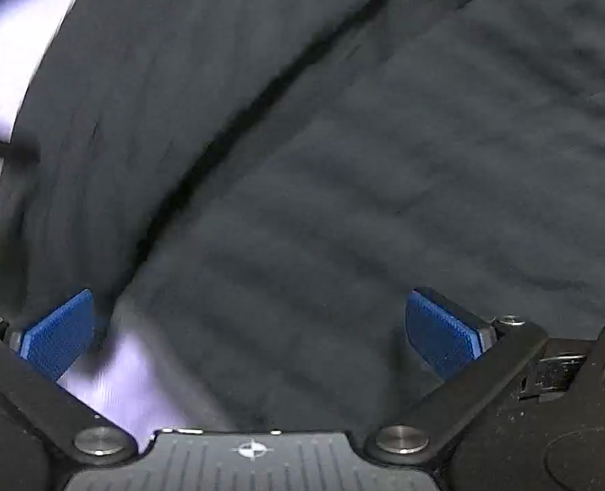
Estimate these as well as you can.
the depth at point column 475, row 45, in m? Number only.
0.219
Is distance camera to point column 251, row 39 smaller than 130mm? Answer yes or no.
no
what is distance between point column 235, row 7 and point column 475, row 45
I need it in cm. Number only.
13.0
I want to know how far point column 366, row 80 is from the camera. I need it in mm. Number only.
221
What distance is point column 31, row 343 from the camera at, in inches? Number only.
3.5
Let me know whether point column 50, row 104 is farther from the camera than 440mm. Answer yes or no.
no
